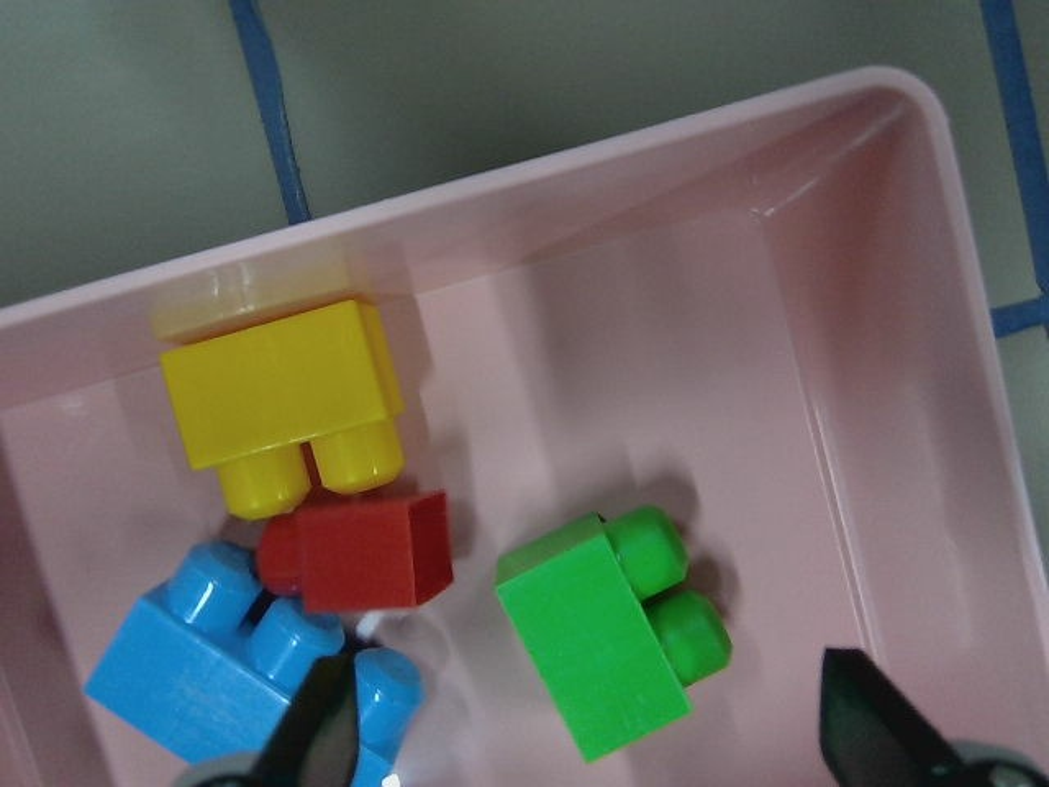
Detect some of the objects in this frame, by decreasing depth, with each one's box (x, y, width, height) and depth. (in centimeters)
1. pink plastic bin: [0, 69, 1049, 718]; 25.9 cm
2. blue toy block: [351, 648, 74, 139]; 24.3 cm
3. blue toy block: [85, 543, 259, 219]; 24.1 cm
4. red toy block: [256, 492, 196, 120]; 23.7 cm
5. green toy block: [495, 507, 236, 255]; 23.3 cm
6. yellow toy block: [161, 302, 242, 218]; 23.3 cm

